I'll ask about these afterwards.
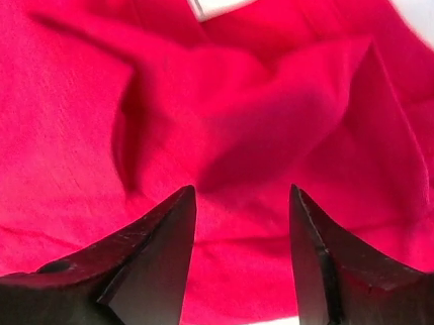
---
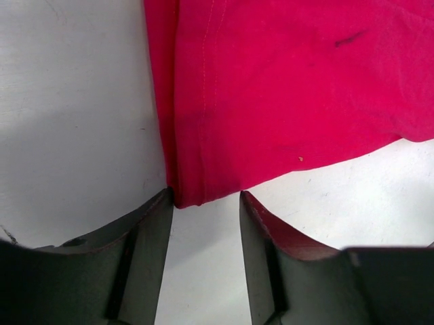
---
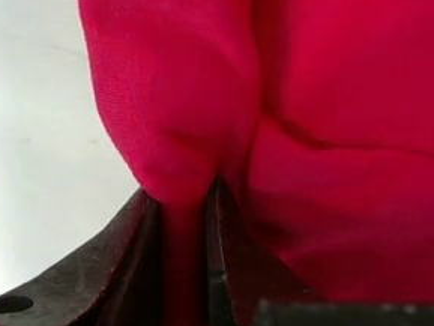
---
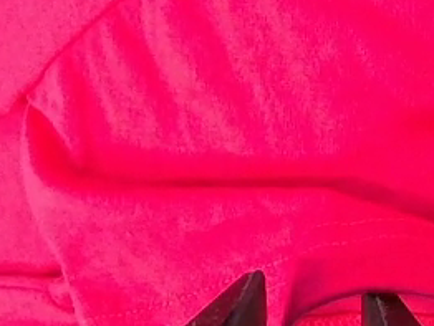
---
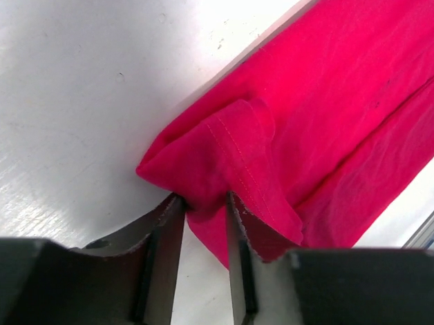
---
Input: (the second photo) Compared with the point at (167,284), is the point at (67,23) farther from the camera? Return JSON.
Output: {"value": false}
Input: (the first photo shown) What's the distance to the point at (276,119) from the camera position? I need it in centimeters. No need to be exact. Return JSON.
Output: {"value_cm": 13}
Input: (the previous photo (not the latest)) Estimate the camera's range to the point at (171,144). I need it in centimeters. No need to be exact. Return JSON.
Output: {"value_cm": 19}
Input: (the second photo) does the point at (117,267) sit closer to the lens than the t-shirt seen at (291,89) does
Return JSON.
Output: {"value": true}
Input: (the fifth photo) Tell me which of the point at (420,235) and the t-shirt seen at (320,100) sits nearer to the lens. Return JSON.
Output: {"value": "t-shirt seen at (320,100)"}
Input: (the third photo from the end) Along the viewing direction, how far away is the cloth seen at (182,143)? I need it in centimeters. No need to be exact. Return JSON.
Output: {"value_cm": 12}
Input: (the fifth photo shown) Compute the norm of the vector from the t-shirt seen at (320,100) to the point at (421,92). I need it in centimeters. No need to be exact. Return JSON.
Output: {"value_cm": 13}
